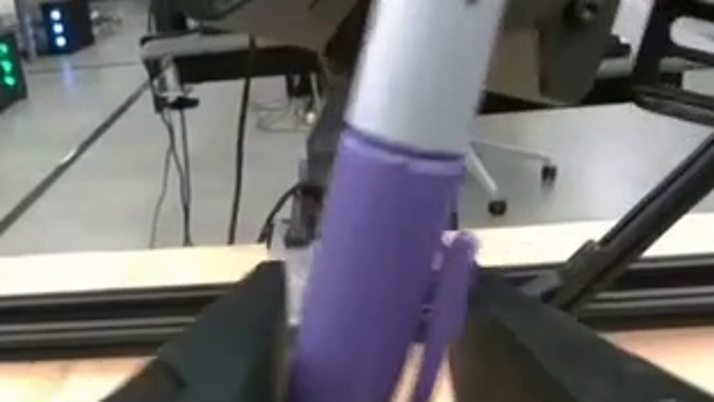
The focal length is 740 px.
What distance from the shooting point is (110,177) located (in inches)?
136.87

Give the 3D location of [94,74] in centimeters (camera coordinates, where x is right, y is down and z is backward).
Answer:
(-196.7, -94.6, -532.3)

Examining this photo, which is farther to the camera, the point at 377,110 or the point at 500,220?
the point at 500,220

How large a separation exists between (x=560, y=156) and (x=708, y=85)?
10.208 feet

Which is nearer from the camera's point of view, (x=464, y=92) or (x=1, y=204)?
(x=464, y=92)

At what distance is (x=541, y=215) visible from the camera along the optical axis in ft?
8.816

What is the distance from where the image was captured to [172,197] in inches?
125.19

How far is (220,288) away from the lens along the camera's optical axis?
0.608 m

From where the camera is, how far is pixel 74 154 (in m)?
3.746

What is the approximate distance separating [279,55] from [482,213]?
1.865 m

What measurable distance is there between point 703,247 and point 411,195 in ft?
2.075

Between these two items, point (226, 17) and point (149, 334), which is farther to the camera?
point (149, 334)

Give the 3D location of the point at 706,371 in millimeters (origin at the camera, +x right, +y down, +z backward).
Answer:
(224, 109, -506)

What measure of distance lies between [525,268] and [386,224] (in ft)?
1.787

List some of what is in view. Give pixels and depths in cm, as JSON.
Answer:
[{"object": "purple-capped grey Sharpie marker", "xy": [388, 240], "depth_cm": 7.8}]

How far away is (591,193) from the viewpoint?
2.822 m

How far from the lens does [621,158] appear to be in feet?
10.203

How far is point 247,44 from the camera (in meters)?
0.995
